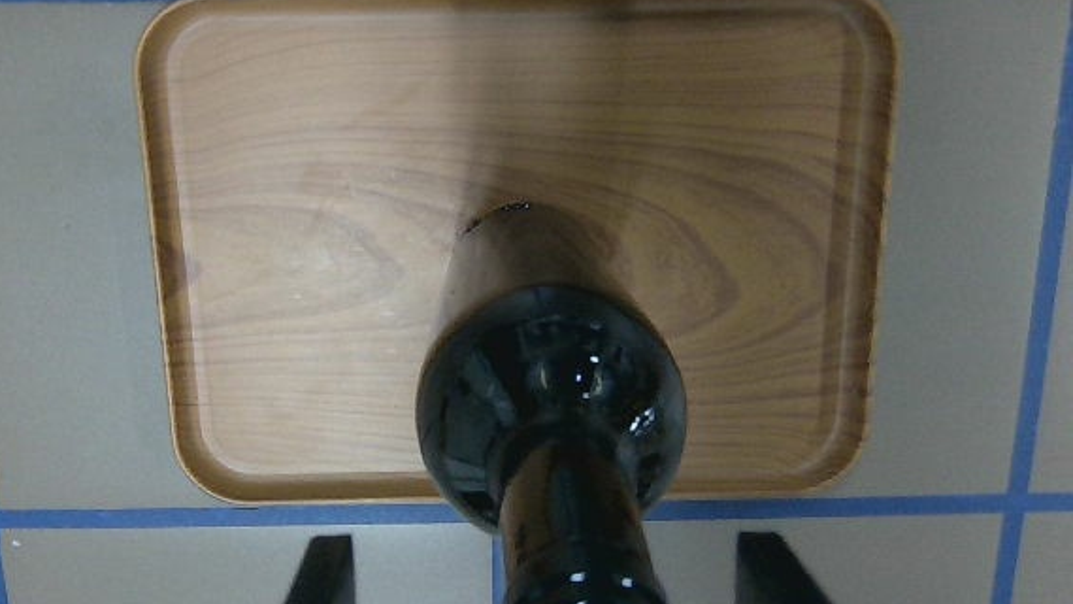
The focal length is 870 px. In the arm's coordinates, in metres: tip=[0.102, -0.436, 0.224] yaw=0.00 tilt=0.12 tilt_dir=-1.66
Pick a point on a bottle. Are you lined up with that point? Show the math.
Bottle: at (551, 418)
Where the gripper would land: (542, 573)
Gap right in the picture ≈ 0.005 m
Gap up in the picture ≈ 0.012 m
Picture right, in the arm's axes = (cos(yaw), sin(yaw)) = (cos(0.00), sin(0.00)) = (1.000, 0.000)
Picture up, in the arm's axes = (-sin(yaw), cos(yaw)) = (0.000, 1.000)
Move = gap right · picture right + gap up · picture up = 0.005 · (1.000, 0.000) + 0.012 · (0.000, 1.000) = (0.005, 0.012) m
Target = tip + move = (0.102, -0.436) + (0.005, 0.012) = (0.107, -0.424) m
Length of the move = √(0.005² + 0.012²) = 0.013 m
Lined up (within 0.02 m)? 0.013 < 0.02, so yes
